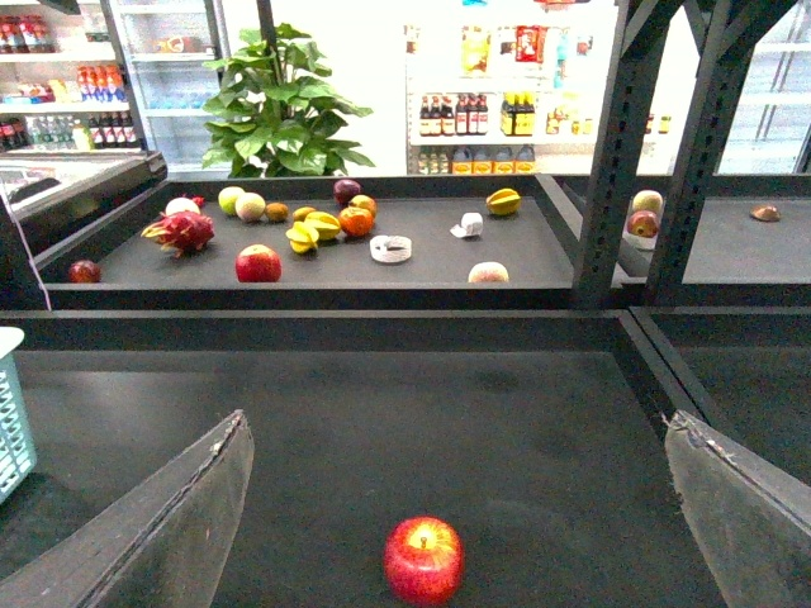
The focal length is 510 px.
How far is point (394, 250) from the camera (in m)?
1.181
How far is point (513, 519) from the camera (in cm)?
56.8
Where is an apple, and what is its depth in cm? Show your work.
Pixel: (423, 559)
Edge pixels: (384, 560), (463, 560)
Size in pixels = 463 - 384 = 79 px
Real size ~ 7.3 cm
Depth = focal length * real size / size in pixels = 510 * 7.3 / 79 = 47.1 cm
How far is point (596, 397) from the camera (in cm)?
74.3
